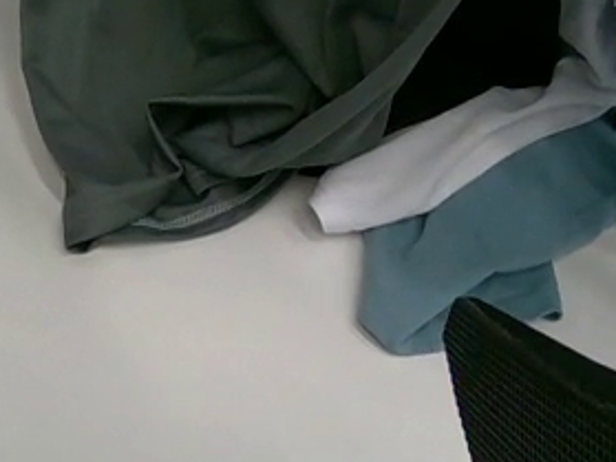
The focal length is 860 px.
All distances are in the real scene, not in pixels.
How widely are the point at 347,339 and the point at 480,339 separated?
35.9cm

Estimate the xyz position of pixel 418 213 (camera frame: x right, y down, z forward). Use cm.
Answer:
(6.7, -1.1, 54.9)

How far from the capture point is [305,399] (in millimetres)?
466

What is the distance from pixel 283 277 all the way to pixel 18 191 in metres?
0.18

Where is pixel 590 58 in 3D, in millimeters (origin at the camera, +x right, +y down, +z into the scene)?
(182, -112, 582)

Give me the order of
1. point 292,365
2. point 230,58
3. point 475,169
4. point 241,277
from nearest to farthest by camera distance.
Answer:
point 292,365 → point 241,277 → point 475,169 → point 230,58

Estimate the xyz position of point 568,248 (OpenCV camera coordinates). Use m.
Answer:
(0.163, 0.011, 0.565)

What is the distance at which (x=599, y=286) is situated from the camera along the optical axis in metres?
0.56

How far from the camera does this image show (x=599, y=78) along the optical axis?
58.8 centimetres

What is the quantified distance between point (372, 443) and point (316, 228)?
0.15m

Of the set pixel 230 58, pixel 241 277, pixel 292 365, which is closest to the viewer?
pixel 292 365

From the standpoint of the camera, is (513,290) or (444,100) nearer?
(513,290)

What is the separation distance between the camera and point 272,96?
552 mm

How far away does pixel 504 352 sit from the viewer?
13.2 cm

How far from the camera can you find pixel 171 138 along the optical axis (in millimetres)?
558

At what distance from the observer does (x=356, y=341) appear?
0.50 meters

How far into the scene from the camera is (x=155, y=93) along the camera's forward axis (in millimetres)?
588

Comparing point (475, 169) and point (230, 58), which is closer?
point (475, 169)

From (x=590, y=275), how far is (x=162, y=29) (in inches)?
13.00

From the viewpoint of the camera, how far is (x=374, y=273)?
52.4 centimetres

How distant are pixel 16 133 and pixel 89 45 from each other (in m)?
0.08

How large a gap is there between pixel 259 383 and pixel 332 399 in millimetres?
40

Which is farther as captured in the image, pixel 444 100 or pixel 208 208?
pixel 444 100
